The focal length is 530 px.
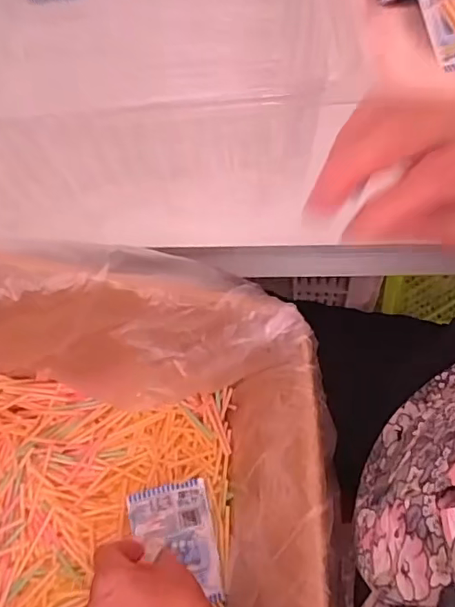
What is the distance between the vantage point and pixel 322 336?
602mm

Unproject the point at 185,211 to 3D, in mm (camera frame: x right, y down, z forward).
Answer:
(-34, -75, 443)

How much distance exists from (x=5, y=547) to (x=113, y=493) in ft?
0.312

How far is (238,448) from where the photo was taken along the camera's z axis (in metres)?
0.469

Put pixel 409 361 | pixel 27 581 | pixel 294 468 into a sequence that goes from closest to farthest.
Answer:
pixel 294 468 < pixel 27 581 < pixel 409 361

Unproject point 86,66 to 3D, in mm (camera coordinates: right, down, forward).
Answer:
(-138, -232, 536)

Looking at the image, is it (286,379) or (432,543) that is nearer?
(432,543)

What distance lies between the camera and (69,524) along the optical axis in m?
0.460

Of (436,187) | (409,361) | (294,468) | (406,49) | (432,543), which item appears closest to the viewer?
(436,187)

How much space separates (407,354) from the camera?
586 millimetres

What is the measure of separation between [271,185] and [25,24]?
1.109ft

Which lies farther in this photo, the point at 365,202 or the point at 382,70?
the point at 382,70

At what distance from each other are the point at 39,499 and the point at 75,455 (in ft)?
0.160

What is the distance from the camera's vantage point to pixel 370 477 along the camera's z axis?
1.277 ft

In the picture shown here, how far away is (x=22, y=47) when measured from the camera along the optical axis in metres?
0.532

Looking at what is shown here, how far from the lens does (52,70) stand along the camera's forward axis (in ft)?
1.698

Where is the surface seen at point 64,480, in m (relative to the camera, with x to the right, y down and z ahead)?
(-0.146, 0.160, 0.476)

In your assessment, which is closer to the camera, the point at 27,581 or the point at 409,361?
the point at 27,581

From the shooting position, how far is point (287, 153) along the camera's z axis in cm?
39.2

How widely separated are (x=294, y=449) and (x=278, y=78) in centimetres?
34.7

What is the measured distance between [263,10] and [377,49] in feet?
0.464

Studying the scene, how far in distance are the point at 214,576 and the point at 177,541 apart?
44mm

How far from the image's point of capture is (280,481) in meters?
0.371
